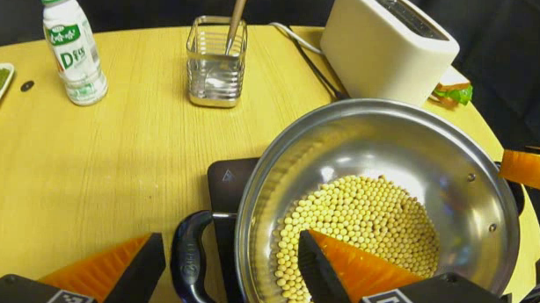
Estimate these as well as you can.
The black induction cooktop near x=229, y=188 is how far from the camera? I'd estimate 247 mm.
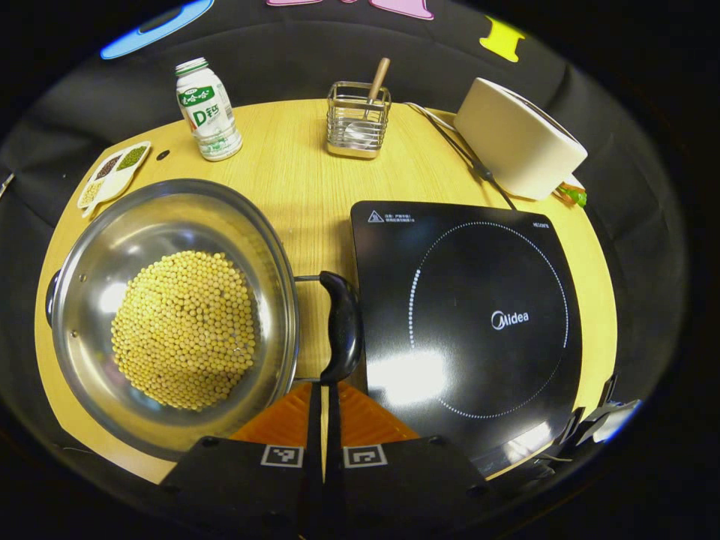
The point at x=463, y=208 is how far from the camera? I'd estimate 205 mm.
